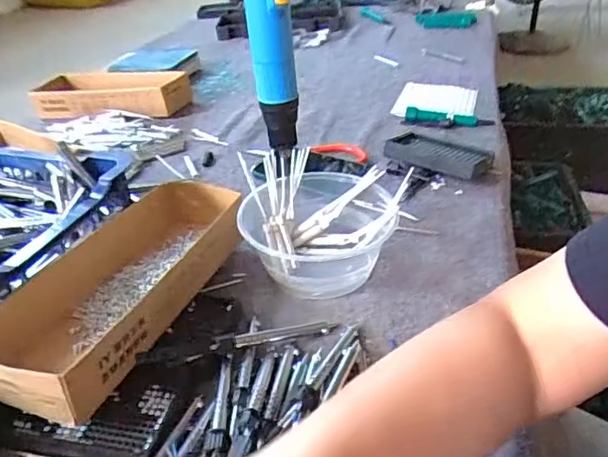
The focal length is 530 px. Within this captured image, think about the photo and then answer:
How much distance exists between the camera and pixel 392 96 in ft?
3.421

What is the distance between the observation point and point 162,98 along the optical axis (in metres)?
0.977

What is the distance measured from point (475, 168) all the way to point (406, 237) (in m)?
0.186

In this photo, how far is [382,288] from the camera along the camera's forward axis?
57.1 cm

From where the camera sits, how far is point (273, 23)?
1.275 ft

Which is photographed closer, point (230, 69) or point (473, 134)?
point (473, 134)

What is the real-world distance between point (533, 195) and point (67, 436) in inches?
47.26

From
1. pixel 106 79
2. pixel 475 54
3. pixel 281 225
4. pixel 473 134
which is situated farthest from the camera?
pixel 475 54

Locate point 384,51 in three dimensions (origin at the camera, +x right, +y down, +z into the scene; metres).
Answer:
(0.194, -0.423, 1.274)

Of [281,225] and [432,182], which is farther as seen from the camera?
[432,182]

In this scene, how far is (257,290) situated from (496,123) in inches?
21.70

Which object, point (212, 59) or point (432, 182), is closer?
point (432, 182)

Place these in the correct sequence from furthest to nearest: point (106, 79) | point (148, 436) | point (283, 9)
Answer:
point (106, 79) > point (148, 436) > point (283, 9)

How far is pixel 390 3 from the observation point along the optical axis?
165.7cm

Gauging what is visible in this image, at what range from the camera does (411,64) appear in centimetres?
121.6

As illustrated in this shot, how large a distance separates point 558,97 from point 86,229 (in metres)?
1.722

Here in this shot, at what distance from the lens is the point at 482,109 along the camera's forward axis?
96.7 cm

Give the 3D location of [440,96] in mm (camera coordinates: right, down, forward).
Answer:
(265, -257, 1030)

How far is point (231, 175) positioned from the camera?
795mm

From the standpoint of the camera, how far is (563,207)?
1.271 metres

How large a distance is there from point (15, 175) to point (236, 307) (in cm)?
34.1

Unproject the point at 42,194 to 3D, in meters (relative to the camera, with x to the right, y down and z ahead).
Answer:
(-0.300, -0.039, 0.620)

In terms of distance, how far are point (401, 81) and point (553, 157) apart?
2.319 ft
